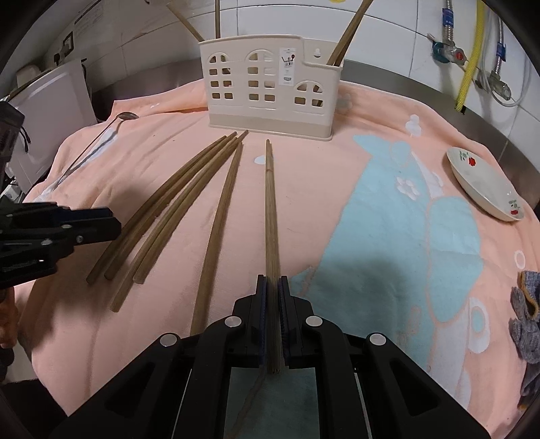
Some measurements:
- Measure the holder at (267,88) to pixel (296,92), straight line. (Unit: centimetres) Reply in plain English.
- The Euclidean distance from the holder at (267,88) to pixel (296,92) measures 3.8cm.
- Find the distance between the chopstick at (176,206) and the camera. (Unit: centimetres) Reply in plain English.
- Along the camera's viewing axis, the chopstick at (176,206) is 17.3cm out.
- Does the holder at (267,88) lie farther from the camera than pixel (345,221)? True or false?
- True.
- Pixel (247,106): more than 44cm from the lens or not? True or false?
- False.
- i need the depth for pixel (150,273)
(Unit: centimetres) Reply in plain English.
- The camera is separated from pixel (150,273) by 13.1cm.
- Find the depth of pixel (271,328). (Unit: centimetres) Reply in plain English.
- Relative to the camera, pixel (271,328) sits at a depth of 10.9cm.
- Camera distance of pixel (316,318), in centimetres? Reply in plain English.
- The range from the camera to pixel (316,318) is 7.6cm.
